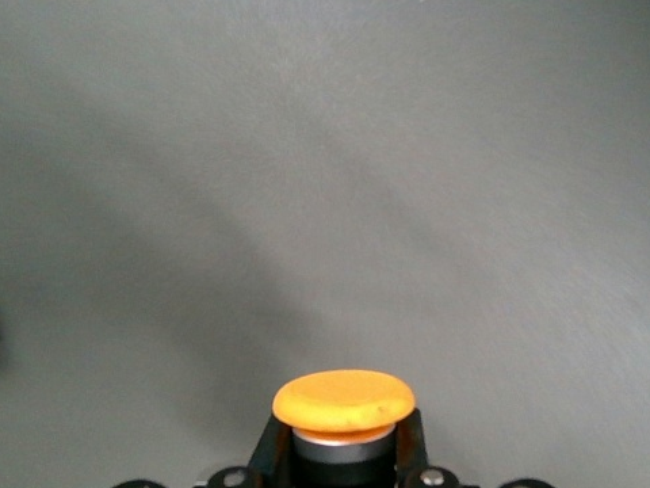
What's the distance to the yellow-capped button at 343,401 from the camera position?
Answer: 13.6 cm
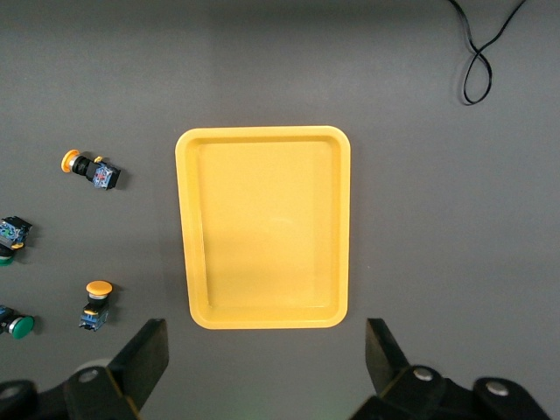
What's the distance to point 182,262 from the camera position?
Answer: 58.7 cm
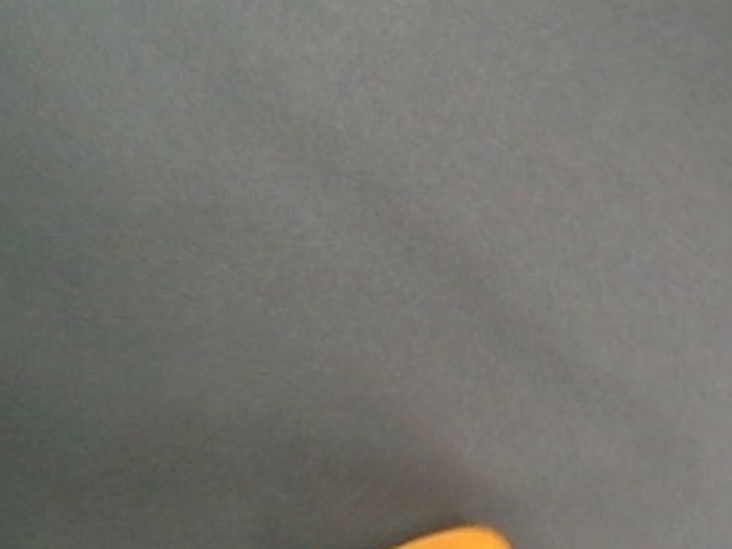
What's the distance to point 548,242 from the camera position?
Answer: 22.1 cm
